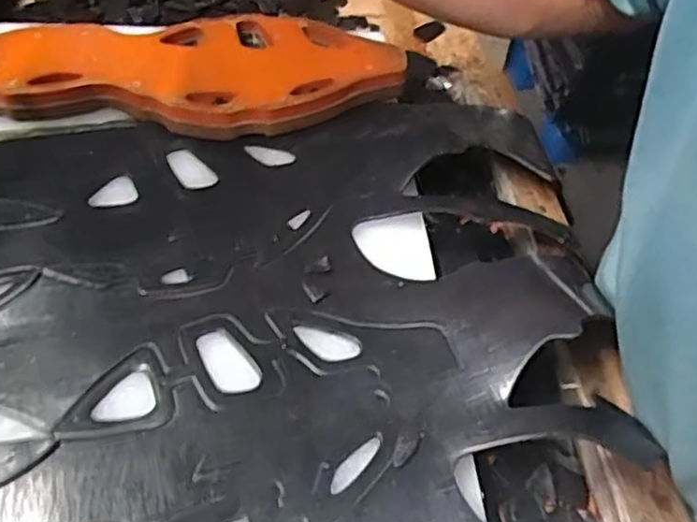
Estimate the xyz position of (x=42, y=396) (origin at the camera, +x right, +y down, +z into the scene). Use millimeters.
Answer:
(-141, 62, 308)

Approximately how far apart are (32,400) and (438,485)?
0.604 feet

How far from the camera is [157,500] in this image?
0.284 meters

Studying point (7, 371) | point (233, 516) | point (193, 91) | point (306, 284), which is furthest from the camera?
point (193, 91)

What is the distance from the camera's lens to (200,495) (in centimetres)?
28.8

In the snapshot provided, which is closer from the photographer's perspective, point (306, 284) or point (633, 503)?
point (633, 503)

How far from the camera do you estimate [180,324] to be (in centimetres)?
33.9

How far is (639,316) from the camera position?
30.1 cm

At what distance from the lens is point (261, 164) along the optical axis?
1.390 ft

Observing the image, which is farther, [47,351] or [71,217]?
[71,217]

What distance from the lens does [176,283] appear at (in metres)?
0.354

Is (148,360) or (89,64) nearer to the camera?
(148,360)

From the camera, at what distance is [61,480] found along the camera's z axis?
0.285 m

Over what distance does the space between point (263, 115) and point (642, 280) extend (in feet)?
0.774

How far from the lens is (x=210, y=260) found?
0.365 meters

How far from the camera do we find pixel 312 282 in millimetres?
362

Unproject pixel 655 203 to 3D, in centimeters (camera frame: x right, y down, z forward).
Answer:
(12.8, -2.5, 29.5)

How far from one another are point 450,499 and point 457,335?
7.7 cm

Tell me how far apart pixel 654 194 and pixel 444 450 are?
140mm

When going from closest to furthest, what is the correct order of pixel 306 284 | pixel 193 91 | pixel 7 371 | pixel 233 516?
pixel 233 516
pixel 7 371
pixel 306 284
pixel 193 91

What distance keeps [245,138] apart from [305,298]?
13.0 cm

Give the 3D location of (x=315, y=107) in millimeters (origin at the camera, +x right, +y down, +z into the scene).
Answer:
(-21, -99, 429)

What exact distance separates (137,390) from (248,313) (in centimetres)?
6.6
